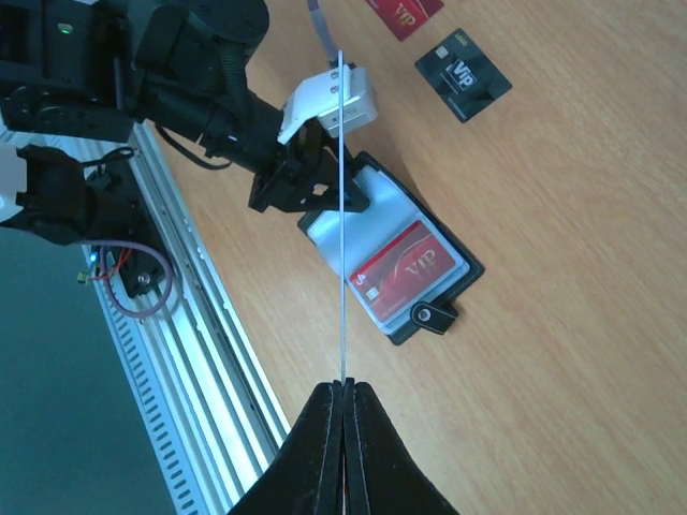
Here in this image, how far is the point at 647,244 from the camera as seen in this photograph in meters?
0.317

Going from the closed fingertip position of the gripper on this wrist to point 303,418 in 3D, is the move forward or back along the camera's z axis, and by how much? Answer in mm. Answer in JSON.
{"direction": "back", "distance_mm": 23}

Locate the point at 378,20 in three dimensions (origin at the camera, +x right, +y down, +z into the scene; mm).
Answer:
(40, -245, 439)

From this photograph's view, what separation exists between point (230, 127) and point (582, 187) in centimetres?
28.2

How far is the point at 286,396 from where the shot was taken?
1.379ft

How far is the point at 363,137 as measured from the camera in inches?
16.80

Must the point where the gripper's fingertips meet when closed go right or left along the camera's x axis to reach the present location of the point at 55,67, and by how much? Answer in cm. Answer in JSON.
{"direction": "left", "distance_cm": 16.3}

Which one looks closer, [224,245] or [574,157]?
[574,157]

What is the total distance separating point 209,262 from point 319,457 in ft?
1.467

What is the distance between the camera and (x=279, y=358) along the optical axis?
429 millimetres

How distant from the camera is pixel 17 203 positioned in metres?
0.386

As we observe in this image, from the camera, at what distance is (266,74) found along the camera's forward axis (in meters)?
0.489

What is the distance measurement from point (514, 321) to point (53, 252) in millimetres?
608

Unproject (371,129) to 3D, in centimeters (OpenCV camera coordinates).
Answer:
(3.2, -12.6, 42.4)

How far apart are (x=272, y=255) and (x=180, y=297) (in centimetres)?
13.0

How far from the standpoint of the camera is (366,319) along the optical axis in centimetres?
39.9

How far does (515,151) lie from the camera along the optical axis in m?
0.365

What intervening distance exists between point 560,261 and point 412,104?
0.654 ft

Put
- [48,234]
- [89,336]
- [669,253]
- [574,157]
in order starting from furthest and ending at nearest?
[89,336]
[48,234]
[574,157]
[669,253]

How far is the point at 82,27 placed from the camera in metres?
0.242

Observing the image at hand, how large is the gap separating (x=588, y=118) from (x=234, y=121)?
286 mm

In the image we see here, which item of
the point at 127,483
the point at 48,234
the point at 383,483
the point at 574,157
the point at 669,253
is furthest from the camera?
the point at 127,483

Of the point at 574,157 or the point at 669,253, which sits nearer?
the point at 669,253

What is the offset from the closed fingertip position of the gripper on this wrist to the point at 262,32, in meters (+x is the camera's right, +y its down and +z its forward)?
(-0.049, -0.170, 0.162)

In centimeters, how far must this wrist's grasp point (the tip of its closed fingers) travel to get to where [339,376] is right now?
31.3

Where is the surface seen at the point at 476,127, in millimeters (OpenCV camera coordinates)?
(123, -116, 383)

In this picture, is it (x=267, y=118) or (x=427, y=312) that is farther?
(x=427, y=312)
